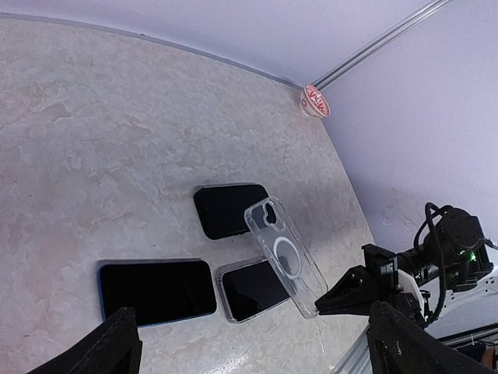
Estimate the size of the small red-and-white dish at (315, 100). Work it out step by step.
Real size ≈ 9.9 cm
Edges: (303, 88), (320, 118)
Size in pixels = √((320 − 303)² + (118 − 88)²) = 34 px
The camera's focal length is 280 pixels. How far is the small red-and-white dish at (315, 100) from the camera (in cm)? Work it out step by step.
Depth = focal length × real size / size in pixels = 280 × 9.9 / 34 = 81.5 cm
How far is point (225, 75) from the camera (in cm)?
58.6
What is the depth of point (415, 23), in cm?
68.1
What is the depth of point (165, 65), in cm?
46.3
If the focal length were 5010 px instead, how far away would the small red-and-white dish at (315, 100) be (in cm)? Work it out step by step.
Depth = focal length × real size / size in pixels = 5010 × 9.9 / 34 = 1458.8 cm
